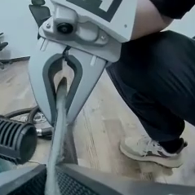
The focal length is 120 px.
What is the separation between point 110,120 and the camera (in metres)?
0.788

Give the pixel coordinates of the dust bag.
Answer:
(56, 144)

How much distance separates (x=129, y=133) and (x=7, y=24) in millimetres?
2953

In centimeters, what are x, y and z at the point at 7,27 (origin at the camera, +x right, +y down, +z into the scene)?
(-176.9, -160.9, 197.3)

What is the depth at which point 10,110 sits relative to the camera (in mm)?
778

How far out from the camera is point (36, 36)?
2241mm

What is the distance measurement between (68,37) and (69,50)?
0.053 feet

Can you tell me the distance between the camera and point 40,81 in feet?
0.426

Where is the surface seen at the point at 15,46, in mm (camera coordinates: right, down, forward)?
(-1724, -1220, 2208)

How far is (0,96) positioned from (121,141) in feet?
3.741

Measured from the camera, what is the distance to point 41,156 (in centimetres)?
49.2

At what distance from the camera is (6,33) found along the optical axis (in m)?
2.026

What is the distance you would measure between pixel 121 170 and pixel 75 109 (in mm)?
487

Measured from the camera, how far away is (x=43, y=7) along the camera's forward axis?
1.856 meters

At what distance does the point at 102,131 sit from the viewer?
0.691 metres

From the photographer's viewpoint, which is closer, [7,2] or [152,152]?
[152,152]

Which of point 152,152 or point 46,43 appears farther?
point 152,152

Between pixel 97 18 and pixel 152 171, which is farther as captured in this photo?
pixel 152 171
